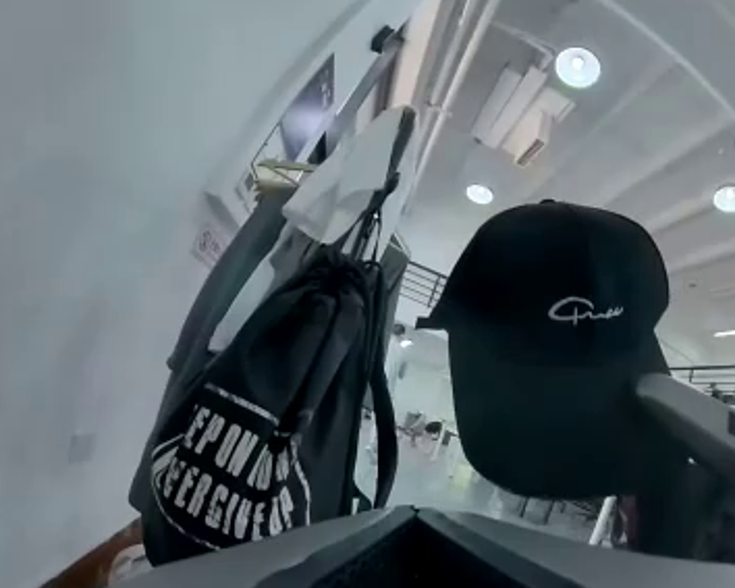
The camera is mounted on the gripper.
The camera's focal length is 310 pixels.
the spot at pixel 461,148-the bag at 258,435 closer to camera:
The bag at 258,435
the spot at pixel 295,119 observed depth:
128 cm
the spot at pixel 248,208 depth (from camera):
120 cm
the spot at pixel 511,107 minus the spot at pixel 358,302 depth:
362 cm
